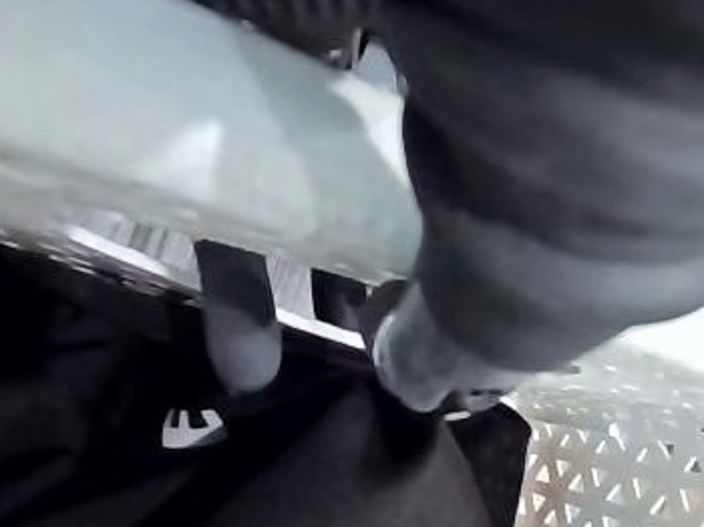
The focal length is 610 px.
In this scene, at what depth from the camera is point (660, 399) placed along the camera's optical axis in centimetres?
12.7

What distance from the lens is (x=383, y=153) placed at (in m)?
0.074

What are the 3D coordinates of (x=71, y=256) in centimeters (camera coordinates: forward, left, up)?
(14.2, 6.2, 0.1)

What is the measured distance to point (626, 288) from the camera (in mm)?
55

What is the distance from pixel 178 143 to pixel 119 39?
0.011 meters

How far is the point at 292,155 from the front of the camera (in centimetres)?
7.2

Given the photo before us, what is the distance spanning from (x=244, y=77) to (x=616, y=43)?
0.137 feet

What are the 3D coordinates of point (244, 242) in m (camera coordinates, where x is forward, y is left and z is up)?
(0.082, 0.014, 0.003)

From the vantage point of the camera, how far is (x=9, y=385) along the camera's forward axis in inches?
5.78

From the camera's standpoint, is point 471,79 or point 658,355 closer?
point 471,79

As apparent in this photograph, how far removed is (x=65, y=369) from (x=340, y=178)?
0.365 ft

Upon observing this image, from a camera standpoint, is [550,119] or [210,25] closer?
[550,119]

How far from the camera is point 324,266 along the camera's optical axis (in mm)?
83

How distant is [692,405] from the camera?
0.122 m

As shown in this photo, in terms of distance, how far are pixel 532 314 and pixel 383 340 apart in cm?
3.6

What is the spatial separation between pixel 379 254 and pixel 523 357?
0.023 meters

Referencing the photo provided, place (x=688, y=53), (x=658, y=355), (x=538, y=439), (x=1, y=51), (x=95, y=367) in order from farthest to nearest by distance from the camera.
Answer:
(x=538, y=439), (x=95, y=367), (x=658, y=355), (x=1, y=51), (x=688, y=53)

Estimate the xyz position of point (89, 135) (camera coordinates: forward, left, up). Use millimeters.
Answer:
(66, 27, 13)

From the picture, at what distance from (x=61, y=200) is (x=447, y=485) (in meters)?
0.102

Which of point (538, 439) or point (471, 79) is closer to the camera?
point (471, 79)

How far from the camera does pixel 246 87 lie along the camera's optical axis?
2.76 inches

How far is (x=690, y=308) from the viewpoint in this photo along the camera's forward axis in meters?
0.058

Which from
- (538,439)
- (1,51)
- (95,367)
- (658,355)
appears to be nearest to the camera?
(1,51)
